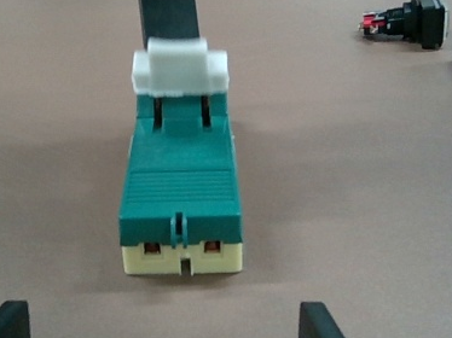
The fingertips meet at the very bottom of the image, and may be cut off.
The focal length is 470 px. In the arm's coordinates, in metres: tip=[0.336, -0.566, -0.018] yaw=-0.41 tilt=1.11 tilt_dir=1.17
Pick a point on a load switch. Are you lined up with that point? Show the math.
Load switch: pixel (177, 185)
Spot straight below the gripper: (164, 330)
Offset right in the picture ≈ 0.006 m
Offset up in the picture ≈ 0.036 m
Picture right, in the arm's axes = (cos(yaw), sin(yaw)) = (cos(-0.41), sin(-0.41)) = (0.917, -0.399)
Picture up, in the arm's axes = (-sin(yaw), cos(yaw)) = (0.399, 0.917)
Move = offset right * picture right + offset up * picture up = 0.006 * (0.917, -0.399) + 0.036 * (0.399, 0.917) = (0.020, 0.031) m
Target = tip + move = (0.336, -0.566) + (0.020, 0.031) = (0.356, -0.535) m
Length of the move = sqrt(0.020^2 + 0.031^2) = 0.037 m
Lined up (within 0.02 m)? 0.037 >= 0.02, so no
